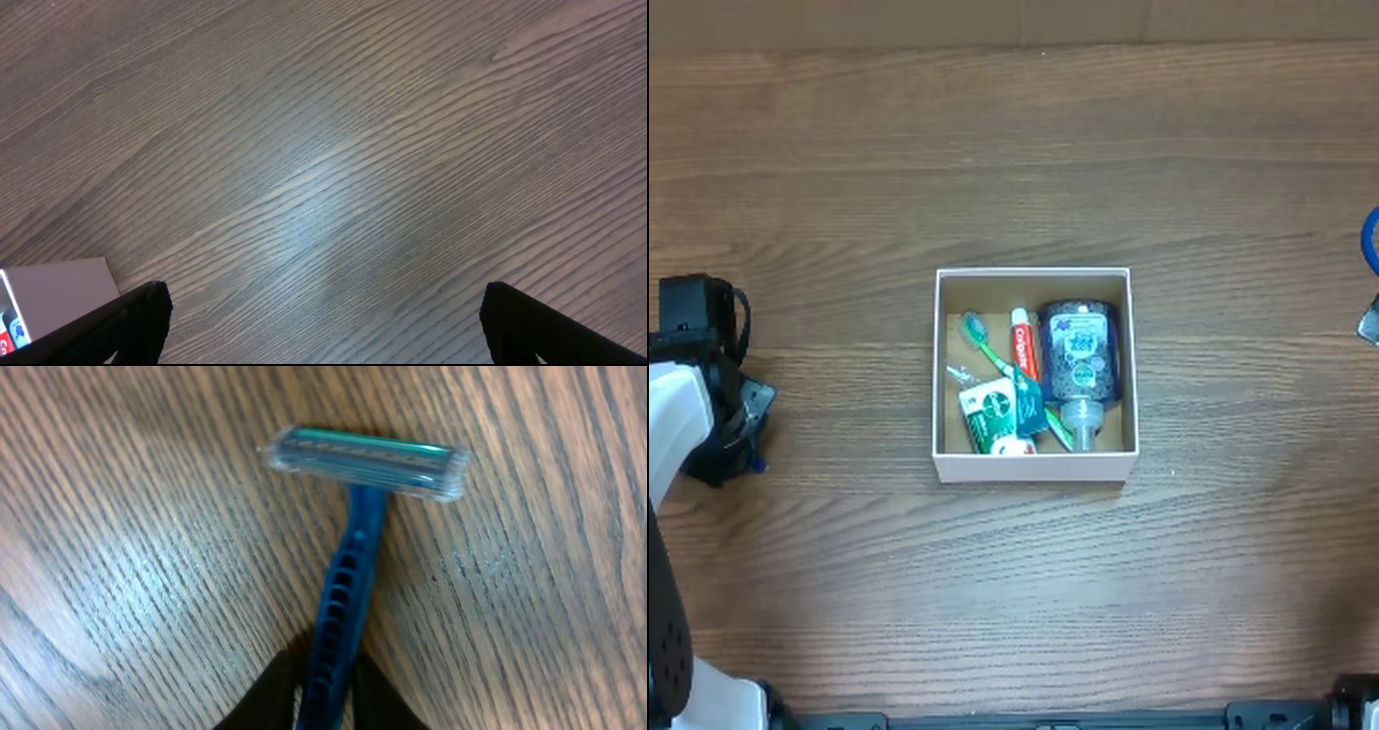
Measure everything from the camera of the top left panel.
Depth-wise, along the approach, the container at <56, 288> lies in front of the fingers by 13.9 cm.
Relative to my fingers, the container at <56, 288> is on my left.
